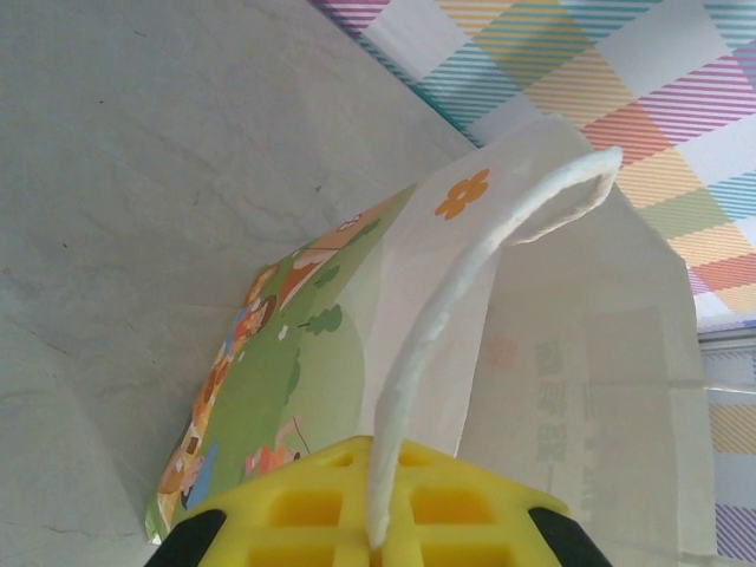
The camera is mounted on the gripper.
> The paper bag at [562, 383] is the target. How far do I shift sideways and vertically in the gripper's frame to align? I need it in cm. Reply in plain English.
Shift 10.5 cm right and 8.7 cm down.
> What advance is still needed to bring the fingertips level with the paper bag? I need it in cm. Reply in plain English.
That'd be 13.6 cm.
